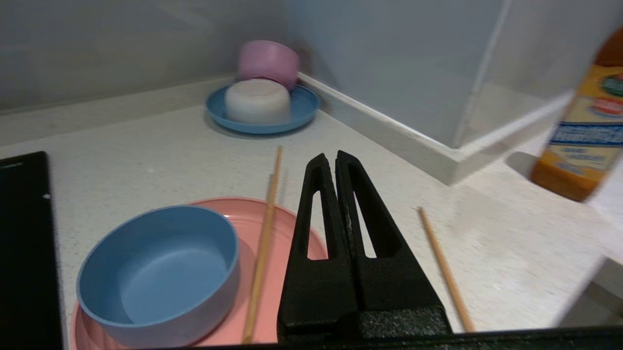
[request] how big is the bowl at x=269, y=60 lengthwise
[reply] 0.104 m.
[request] Tell me how wide the bowl at x=269, y=60 is.
[reply] Approximately 0.063 m.
